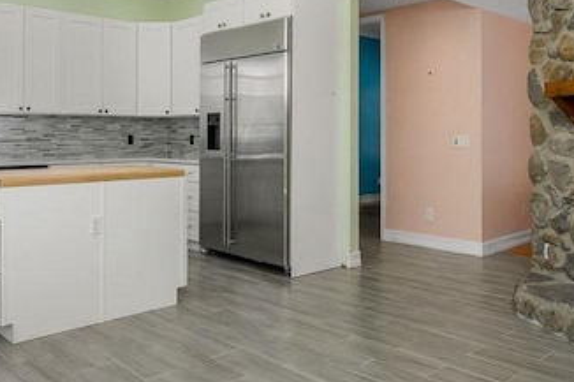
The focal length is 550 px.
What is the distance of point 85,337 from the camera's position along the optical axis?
322 cm

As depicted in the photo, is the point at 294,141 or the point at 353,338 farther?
the point at 294,141

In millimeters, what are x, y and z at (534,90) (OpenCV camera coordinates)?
(1703, -701, 3768)

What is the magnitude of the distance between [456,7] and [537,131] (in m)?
2.33

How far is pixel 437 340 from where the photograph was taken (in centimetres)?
324

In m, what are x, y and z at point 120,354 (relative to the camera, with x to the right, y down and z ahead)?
(-0.88, 0.86, 2.97)

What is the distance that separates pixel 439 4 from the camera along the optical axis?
18.8 ft

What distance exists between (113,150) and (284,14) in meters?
3.00

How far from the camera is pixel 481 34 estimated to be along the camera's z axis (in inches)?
214

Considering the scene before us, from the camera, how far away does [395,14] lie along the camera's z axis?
612cm

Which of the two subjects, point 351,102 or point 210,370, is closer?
point 210,370

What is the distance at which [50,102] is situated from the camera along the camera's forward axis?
551 centimetres

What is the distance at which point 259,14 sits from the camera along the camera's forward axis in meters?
4.65

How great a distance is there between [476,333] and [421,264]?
179 centimetres

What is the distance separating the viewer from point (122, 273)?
11.6ft

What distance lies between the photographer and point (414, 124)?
6065 mm

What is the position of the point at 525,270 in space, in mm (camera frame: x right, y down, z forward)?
(2060, 668, 4877)

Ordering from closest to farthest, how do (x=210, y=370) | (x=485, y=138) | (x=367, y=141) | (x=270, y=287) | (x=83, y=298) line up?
(x=210, y=370) < (x=83, y=298) < (x=270, y=287) < (x=485, y=138) < (x=367, y=141)

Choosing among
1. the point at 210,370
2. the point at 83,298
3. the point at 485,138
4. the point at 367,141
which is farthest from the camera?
the point at 367,141

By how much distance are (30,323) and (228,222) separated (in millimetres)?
2199

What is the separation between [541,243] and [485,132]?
78.2 inches

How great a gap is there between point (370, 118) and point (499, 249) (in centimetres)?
366

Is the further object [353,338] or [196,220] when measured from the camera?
[196,220]
